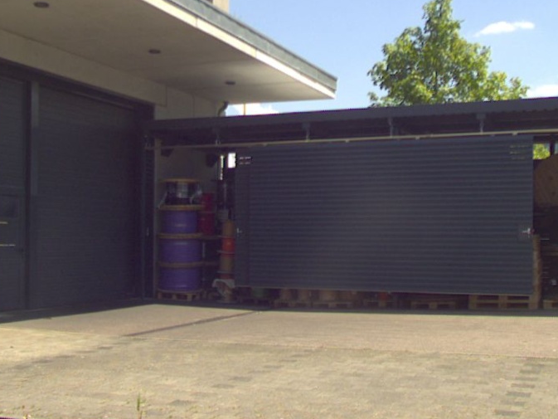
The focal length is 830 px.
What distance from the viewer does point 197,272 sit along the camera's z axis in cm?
1774

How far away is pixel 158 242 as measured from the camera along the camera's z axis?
1816cm

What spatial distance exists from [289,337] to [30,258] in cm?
578

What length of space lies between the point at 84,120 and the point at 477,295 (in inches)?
321

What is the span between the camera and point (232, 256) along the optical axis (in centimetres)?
1768

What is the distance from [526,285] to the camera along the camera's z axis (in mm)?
14363

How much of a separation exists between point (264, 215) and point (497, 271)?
4521 millimetres

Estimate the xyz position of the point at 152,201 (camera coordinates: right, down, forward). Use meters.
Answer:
(-2.75, -0.17, 17.87)

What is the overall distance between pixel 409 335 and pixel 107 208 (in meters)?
7.97

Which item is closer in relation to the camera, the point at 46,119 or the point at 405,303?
the point at 46,119

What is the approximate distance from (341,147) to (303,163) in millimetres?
824

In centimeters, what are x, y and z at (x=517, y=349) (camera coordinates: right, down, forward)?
(276, 159, 969)

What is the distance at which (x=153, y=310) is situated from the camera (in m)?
15.6

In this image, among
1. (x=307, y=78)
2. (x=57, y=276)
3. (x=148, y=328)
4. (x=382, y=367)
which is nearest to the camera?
(x=382, y=367)

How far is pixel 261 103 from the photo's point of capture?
20617 mm

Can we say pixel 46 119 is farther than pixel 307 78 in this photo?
No

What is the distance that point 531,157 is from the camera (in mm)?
14411

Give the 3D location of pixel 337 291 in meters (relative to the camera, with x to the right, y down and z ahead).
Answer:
(1.09, 1.51, 15.70)

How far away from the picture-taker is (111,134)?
17129 millimetres

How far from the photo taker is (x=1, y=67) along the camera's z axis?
13.7 metres

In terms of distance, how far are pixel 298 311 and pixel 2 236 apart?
567 cm

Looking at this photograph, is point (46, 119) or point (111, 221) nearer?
point (46, 119)

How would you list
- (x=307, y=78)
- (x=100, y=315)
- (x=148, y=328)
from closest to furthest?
(x=148, y=328)
(x=100, y=315)
(x=307, y=78)
